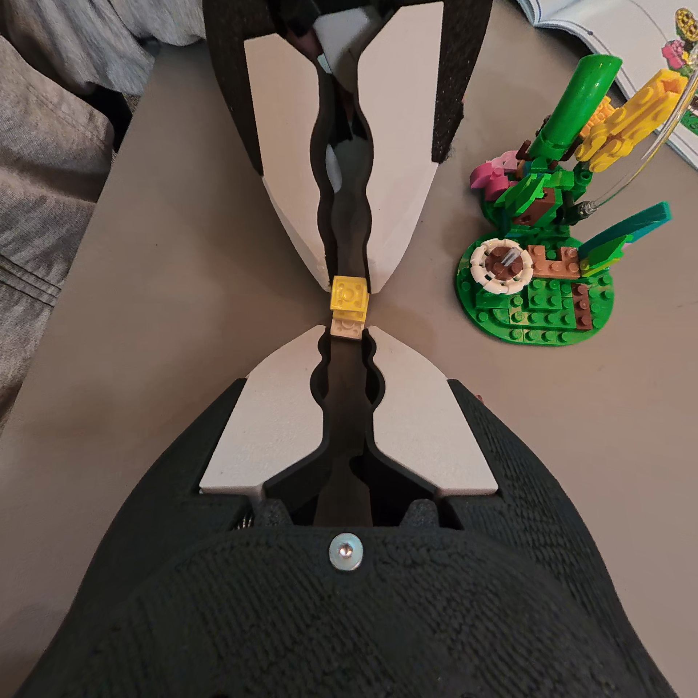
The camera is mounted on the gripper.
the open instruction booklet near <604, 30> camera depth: 0.18m
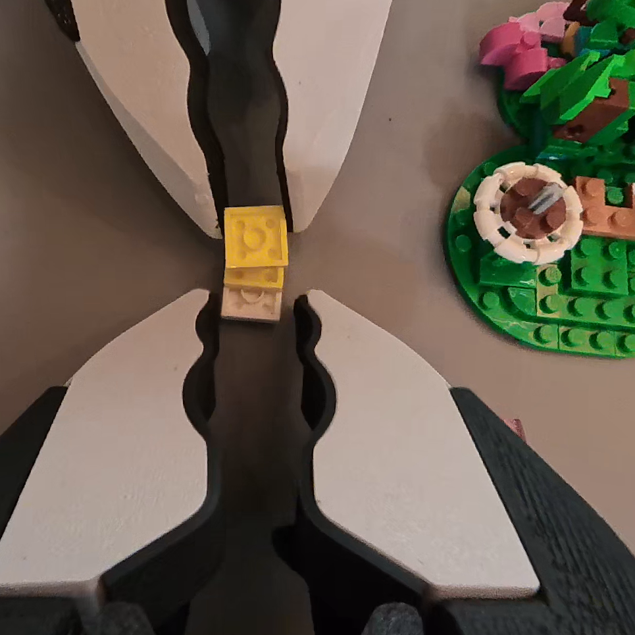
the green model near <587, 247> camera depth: 0.16m
